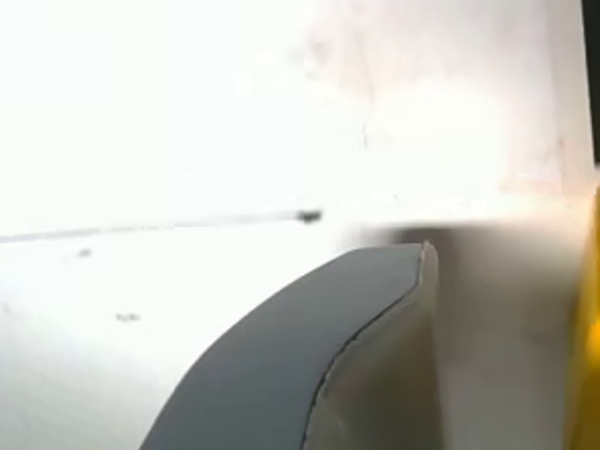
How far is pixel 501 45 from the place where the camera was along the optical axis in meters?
0.123

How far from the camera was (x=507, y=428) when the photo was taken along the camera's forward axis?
0.523 ft

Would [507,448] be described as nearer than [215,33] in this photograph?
No

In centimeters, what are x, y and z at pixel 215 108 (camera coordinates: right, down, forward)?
(-1.4, -2.0, 14.5)

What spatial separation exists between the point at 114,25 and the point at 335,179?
4.4cm

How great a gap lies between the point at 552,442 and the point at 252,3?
0.103m

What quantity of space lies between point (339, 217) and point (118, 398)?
0.079 meters

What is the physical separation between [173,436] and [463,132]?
7.2 centimetres

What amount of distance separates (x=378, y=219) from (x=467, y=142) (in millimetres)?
23

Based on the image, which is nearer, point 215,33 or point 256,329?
point 256,329

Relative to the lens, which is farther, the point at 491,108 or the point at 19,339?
the point at 19,339

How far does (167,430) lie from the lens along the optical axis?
88mm

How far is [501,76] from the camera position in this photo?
0.125m

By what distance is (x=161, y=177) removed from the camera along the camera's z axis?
0.156 metres

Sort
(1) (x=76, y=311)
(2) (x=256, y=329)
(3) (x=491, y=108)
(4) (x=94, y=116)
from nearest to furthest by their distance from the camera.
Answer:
1. (2) (x=256, y=329)
2. (3) (x=491, y=108)
3. (4) (x=94, y=116)
4. (1) (x=76, y=311)

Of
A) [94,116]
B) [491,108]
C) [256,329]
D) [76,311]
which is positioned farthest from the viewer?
[76,311]

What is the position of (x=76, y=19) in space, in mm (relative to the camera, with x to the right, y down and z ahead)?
(-37, -34, 146)

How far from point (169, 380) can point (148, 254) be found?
3.4 cm

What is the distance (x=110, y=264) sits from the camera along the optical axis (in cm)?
17.1

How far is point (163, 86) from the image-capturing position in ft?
0.481

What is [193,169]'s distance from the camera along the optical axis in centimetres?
15.3

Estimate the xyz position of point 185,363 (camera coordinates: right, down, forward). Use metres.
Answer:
(-0.025, 0.031, 0.179)

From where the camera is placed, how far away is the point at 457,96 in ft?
0.424
